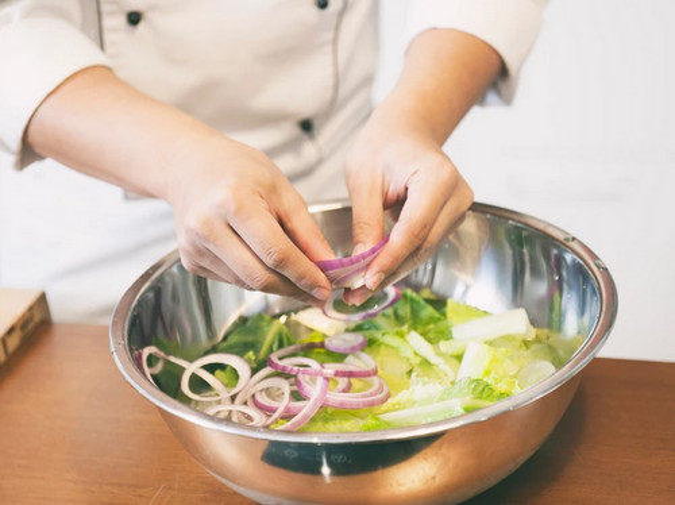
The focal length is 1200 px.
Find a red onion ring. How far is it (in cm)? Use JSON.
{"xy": [347, 397], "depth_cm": 84.5}
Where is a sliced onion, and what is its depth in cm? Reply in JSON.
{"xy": [313, 369], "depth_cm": 88.6}
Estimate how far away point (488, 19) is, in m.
1.005
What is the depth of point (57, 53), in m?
0.927
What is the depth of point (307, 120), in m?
1.161
